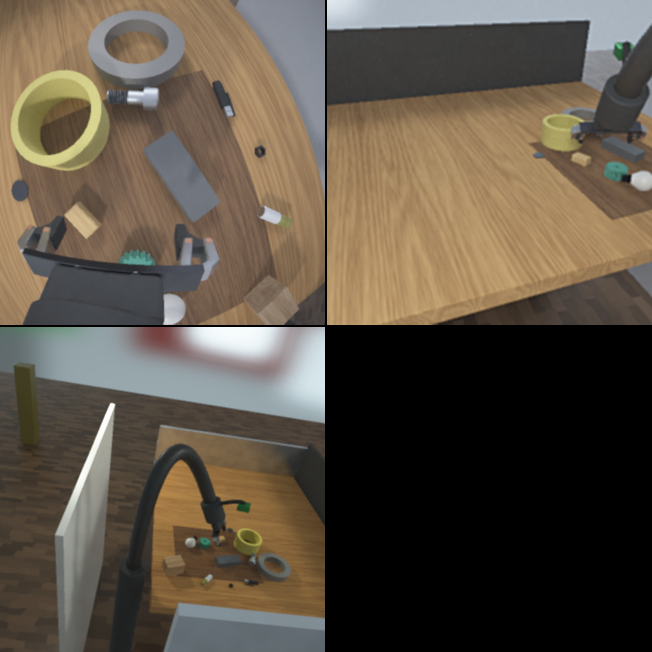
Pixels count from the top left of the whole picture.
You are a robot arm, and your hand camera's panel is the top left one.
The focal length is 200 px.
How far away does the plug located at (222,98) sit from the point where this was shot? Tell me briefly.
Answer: Roughly 21.3 cm from the viewpoint.
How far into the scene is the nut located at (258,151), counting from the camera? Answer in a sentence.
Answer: Its depth is about 21.4 cm.
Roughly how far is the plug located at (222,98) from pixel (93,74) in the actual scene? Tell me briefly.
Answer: Looks like 15.6 cm.
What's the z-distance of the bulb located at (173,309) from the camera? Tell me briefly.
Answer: 15.7 cm or so.
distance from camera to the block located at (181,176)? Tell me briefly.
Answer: About 18.8 cm.
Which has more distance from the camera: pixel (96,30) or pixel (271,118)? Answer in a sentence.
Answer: That would be pixel (271,118).
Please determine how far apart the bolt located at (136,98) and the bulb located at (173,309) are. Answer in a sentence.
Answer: It comes to 21.7 cm.
